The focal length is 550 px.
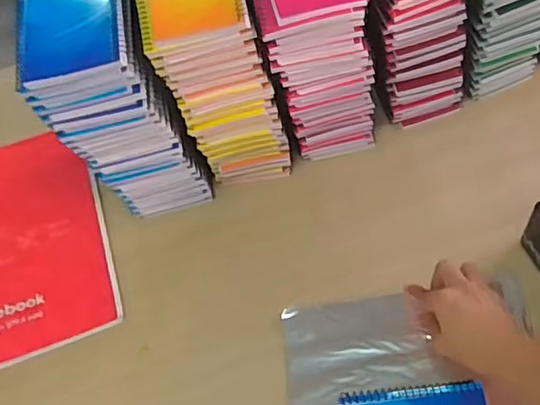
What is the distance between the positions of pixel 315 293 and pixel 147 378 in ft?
0.66

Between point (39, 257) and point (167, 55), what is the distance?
31.7 centimetres

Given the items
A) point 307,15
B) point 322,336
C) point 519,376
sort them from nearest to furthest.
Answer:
point 519,376 → point 307,15 → point 322,336

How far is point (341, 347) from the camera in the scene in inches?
22.88

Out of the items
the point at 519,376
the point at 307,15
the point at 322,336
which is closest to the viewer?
the point at 519,376

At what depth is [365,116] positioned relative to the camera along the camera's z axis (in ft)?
2.08

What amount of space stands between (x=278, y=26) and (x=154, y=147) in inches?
7.43

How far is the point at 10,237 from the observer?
719mm

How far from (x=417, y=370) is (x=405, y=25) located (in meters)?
0.35

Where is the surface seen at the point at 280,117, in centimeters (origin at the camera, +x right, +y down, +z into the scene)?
(1.6, -9.2, 60.4)

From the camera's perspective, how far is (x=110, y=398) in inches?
24.87

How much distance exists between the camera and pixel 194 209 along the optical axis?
2.280 ft

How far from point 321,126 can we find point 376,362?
0.883ft

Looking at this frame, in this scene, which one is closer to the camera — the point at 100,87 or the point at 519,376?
the point at 519,376

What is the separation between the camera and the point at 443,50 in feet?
1.94

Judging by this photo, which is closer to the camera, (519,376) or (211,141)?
(519,376)

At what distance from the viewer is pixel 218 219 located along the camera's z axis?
2.234 ft

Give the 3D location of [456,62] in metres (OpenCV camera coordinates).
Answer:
(0.217, -0.162, 0.606)

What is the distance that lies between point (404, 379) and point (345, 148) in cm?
28.7

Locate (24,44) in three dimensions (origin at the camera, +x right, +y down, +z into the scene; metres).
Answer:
(-0.205, -0.137, 0.536)

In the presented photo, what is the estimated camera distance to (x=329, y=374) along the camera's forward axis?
1.870 feet

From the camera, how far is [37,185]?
75.4 cm

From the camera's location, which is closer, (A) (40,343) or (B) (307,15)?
(B) (307,15)
